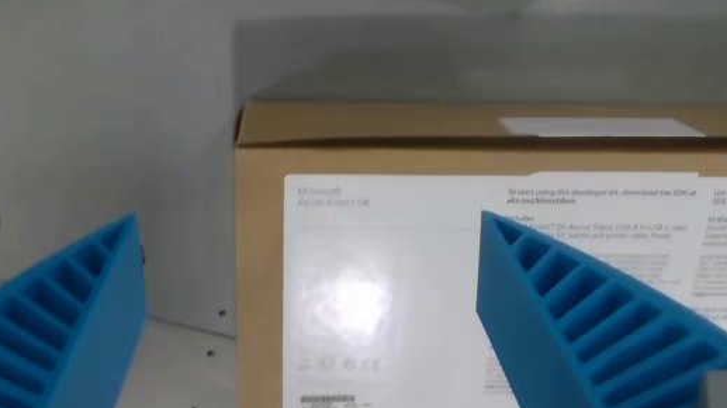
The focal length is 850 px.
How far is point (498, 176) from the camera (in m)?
0.330
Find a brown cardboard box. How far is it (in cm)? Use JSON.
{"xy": [284, 138], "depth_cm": 32.8}
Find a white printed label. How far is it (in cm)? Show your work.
Position in the image: (547, 127)
Opposite edges: (505, 128), (691, 128)
Size in the image = 691 − 505 = 186 px
Actual size ≈ 7.3 cm
Depth = focal length × actual size / size in the image = 850 × 7.3 / 186 = 33.4 cm
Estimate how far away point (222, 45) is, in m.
0.370
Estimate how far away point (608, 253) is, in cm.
34.4
